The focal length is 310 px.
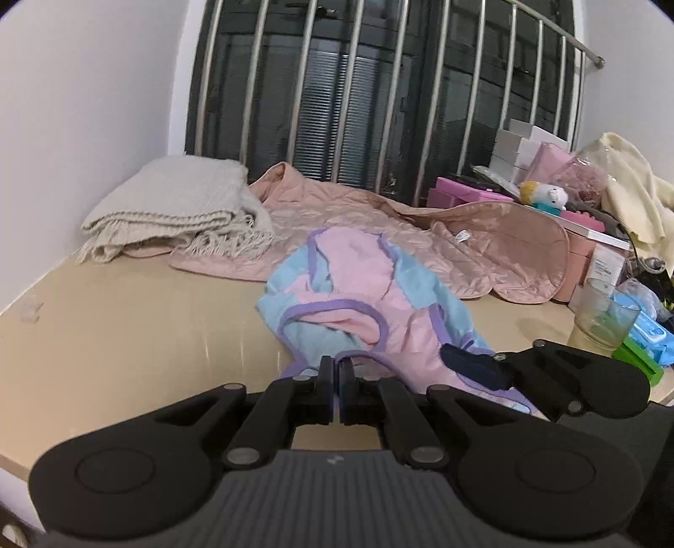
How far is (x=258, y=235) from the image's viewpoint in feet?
1.55

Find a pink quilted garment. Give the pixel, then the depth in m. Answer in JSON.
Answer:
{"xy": [421, 237], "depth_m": 0.672}

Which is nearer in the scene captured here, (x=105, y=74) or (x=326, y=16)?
(x=105, y=74)

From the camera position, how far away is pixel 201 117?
71.5 centimetres

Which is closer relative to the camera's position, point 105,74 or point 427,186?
point 105,74

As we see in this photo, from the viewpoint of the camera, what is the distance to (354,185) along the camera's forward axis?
3.006ft

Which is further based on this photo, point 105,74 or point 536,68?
point 536,68

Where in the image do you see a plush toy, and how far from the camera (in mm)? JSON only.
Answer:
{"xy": [542, 194], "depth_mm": 539}

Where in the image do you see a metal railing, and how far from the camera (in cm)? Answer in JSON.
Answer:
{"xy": [391, 105], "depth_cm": 77.7}

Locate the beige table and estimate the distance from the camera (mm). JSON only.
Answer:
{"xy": [125, 328], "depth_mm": 276}

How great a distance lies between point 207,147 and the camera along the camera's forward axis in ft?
2.62

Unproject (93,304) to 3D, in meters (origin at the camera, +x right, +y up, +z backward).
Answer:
(-0.297, -0.022, -0.301)

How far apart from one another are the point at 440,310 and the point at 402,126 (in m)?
0.78

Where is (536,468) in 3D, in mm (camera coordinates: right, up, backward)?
(42, -38, -47)

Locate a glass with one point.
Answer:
(606, 312)

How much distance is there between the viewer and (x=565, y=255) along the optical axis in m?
0.44

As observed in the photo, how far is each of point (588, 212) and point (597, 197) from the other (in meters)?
0.22

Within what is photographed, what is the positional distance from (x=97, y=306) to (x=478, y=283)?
53.3cm

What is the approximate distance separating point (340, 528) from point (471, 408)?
0.176 ft

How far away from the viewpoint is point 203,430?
64 mm

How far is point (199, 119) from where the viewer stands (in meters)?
0.72

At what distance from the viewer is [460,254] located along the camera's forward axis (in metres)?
0.54
